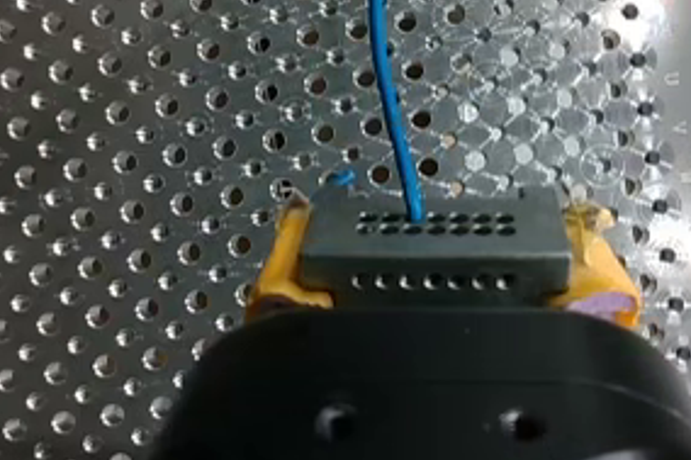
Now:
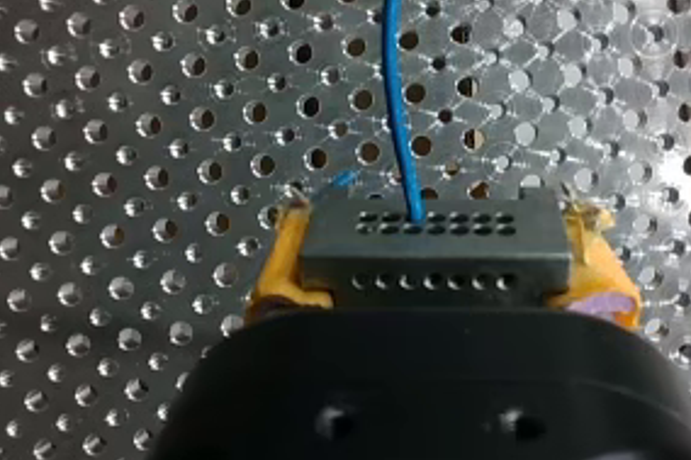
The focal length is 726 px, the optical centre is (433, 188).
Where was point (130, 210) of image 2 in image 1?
[121, 340]
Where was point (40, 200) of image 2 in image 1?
[36, 334]
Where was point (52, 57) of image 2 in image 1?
[49, 199]
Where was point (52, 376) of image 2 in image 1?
out of view
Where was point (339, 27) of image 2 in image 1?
[316, 166]
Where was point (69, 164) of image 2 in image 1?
[64, 298]
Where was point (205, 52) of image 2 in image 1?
[193, 191]
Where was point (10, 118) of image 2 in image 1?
[9, 257]
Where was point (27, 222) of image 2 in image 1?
[24, 355]
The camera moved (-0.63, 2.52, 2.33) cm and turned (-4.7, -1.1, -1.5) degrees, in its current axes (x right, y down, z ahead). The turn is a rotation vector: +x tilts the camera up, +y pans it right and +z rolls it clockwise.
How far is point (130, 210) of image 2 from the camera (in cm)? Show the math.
In image 1: (121, 340)
Lens distortion: small
Corrected for the turn = (121, 340) rotated by (4.7, 1.1, 1.5) degrees = (138, 270)
Parallax in y = 270 − 210 = 60 px
Pixels from centre = 270 − 188 = 82 px
Depth = (focal length × move down − pixels from centre × move ahead) / parallax = (726 × 2.52 − 82 × 2.33) / 60 = (1829.52 − 191.06) / 60 = 1638.46 / 60 = 27.3 cm
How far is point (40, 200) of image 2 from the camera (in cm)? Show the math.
In image 1: (36, 334)
Lens distortion: small
Corrected for the turn = (36, 334) rotated by (4.7, 1.1, 1.5) degrees = (56, 262)
Parallax in y = 262 − 200 = 62 px
Pixels from centre = 262 − 188 = 74 px
Depth = (focal length × move down − pixels from centre × move ahead) / parallax = (726 × 2.52 − 74 × 2.33) / 62 = (1829.52 − 172.42) / 62 = 1657.1 / 62 = 26.7 cm
